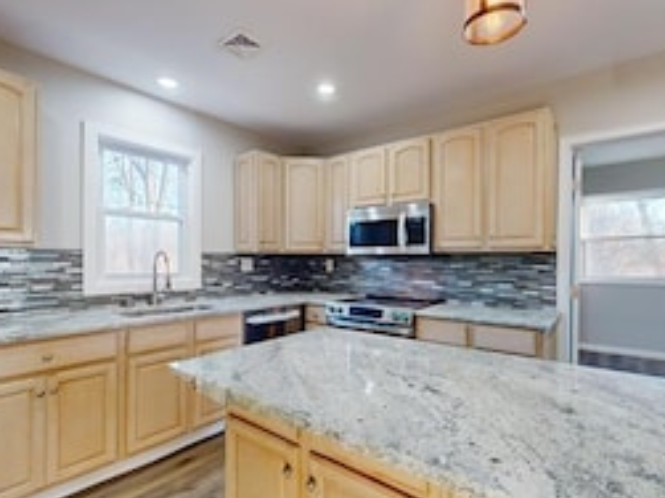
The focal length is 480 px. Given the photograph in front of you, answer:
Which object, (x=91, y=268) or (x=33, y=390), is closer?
(x=33, y=390)

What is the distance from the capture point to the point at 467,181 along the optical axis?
3.36m

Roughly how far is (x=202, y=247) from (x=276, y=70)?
1.50 meters

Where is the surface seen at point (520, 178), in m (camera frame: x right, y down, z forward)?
(1.21, -0.45, 3.15)

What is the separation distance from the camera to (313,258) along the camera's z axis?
184 inches

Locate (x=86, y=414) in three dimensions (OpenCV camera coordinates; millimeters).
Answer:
(-1249, 840, 2379)

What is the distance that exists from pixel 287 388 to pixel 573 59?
2.68 m

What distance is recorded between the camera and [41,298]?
2750 millimetres

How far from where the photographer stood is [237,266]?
4059 mm

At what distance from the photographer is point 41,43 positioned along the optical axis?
8.55 ft

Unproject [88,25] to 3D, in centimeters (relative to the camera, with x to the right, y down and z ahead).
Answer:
(-122, -111, 240)

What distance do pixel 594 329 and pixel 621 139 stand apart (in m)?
3.71

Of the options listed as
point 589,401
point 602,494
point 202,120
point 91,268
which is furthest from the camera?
point 202,120

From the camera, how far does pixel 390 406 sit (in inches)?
48.4

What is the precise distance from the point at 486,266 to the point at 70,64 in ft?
10.1

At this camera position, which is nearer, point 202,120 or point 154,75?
point 154,75

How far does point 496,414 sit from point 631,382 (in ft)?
1.82

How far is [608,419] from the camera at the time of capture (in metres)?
1.14

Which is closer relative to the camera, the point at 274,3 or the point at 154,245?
the point at 274,3

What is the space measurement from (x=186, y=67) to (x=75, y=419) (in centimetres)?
207

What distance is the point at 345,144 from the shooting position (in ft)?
14.8

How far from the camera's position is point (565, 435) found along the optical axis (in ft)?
3.44

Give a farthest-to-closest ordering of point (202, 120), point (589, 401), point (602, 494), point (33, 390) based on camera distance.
1. point (202, 120)
2. point (33, 390)
3. point (589, 401)
4. point (602, 494)
